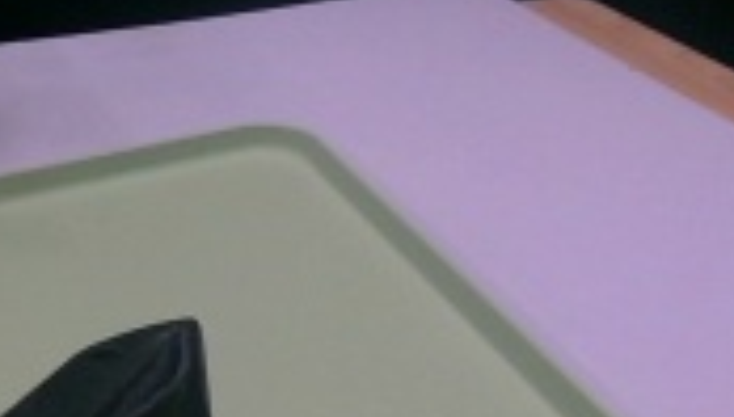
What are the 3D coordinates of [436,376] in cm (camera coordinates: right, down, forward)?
(2.6, 6.3, 33.8)

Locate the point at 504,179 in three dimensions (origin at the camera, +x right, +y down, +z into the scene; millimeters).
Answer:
(72, -15, 477)

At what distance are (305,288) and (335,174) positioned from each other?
0.09 m

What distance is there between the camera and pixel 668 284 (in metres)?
0.39

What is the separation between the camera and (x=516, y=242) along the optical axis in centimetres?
42.5

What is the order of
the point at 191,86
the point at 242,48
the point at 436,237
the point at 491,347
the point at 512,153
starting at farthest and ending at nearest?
1. the point at 242,48
2. the point at 191,86
3. the point at 512,153
4. the point at 436,237
5. the point at 491,347

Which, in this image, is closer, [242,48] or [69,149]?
[69,149]

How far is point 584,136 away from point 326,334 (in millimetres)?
228

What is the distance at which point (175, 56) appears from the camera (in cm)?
62.7

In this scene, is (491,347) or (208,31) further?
(208,31)

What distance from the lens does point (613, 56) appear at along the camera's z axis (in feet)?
2.06

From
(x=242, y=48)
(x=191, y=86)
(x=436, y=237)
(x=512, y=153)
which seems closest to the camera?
(x=436, y=237)

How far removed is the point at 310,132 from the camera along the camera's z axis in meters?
0.49

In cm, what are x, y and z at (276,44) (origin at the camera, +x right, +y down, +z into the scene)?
(-5.7, -10.9, 64.8)

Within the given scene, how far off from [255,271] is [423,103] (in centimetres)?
20.1

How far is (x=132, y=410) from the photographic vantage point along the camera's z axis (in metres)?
0.08

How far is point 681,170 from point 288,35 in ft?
0.98

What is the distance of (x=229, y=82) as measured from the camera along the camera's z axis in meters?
0.59

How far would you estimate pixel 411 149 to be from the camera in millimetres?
506

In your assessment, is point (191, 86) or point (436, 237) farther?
point (191, 86)

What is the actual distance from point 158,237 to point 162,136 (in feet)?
0.36

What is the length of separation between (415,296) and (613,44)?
389mm

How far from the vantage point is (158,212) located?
17.68 inches
